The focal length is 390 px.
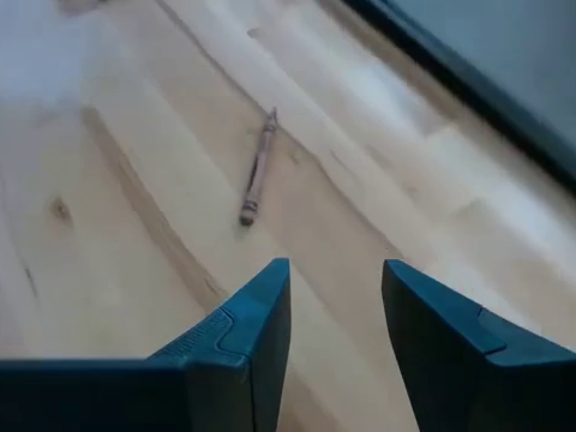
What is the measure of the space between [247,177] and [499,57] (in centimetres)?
24.9

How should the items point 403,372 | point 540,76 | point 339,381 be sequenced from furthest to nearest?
point 540,76, point 339,381, point 403,372

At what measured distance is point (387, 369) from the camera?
201 millimetres

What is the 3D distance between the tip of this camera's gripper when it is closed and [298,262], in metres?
0.119

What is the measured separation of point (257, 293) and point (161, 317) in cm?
14.5

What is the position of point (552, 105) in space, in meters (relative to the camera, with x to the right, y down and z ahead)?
(0.211, -0.088, 0.297)

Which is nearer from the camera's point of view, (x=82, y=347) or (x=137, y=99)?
(x=82, y=347)

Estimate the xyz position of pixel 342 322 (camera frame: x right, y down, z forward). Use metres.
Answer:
(0.030, 0.058, 0.211)

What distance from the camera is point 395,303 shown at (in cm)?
9.3

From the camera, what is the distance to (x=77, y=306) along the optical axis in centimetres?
20.9

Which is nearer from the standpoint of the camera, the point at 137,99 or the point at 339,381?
the point at 339,381

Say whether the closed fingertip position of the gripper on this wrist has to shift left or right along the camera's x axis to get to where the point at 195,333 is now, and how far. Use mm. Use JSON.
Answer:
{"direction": "left", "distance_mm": 32}

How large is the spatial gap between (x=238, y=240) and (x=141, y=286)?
2.29 inches

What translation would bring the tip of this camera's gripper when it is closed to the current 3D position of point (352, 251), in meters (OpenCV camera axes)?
(0.022, 0.003, 0.123)

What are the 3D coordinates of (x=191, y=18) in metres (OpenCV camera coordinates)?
(-0.079, -0.163, 0.324)

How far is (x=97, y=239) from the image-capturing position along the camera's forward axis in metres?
0.228

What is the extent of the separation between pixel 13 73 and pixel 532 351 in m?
0.346

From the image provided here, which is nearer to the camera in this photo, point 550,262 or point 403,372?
point 403,372

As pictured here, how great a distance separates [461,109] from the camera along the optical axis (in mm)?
291

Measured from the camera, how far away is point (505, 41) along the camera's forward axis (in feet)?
1.105

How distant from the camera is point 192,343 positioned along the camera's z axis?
6.2 cm

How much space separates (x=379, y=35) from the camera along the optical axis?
327mm

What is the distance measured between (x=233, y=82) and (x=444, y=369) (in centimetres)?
26.5

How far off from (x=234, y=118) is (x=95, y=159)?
9.4 cm

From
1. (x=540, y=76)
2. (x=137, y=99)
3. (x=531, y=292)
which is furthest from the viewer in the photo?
(x=540, y=76)

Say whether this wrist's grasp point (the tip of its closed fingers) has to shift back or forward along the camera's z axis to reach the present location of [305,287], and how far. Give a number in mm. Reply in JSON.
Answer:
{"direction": "forward", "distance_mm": 111}

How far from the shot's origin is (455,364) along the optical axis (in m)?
0.066
